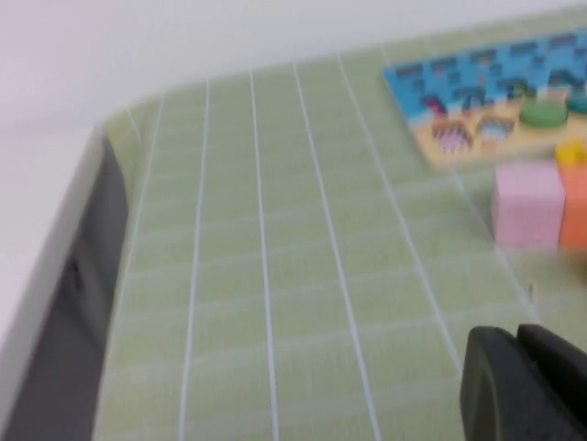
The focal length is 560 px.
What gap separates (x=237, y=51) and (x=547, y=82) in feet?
1.08

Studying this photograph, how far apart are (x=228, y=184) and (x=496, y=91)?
25.6cm

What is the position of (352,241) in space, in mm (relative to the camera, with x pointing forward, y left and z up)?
(376, -38, -11)

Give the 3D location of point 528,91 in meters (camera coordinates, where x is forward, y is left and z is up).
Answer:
(0.500, -0.207, 0.119)

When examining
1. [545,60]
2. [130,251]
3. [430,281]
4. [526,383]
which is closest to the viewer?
[526,383]

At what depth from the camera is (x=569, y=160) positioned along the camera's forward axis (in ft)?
1.32

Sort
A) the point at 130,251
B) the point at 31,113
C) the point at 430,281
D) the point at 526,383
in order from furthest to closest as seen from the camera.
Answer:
the point at 31,113 > the point at 130,251 > the point at 430,281 > the point at 526,383

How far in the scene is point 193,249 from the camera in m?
0.40

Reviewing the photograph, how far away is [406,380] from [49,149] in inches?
18.87

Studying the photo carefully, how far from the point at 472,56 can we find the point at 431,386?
1.313 feet

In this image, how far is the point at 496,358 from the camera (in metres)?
0.10

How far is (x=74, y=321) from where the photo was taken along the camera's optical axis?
0.68 m

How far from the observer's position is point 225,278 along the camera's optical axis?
0.37m

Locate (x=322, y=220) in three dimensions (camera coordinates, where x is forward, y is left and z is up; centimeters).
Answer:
(40.0, -1.9, 0.4)

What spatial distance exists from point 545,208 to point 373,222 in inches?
4.30

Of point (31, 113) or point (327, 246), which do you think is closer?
point (327, 246)

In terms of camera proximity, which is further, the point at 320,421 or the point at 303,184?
the point at 303,184

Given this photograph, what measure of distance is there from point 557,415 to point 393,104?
46.5 centimetres

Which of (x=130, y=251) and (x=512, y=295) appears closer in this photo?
(x=512, y=295)

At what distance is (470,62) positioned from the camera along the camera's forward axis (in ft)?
1.83

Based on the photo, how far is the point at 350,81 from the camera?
0.57 meters

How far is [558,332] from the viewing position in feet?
0.96

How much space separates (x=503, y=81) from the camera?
1.702 ft
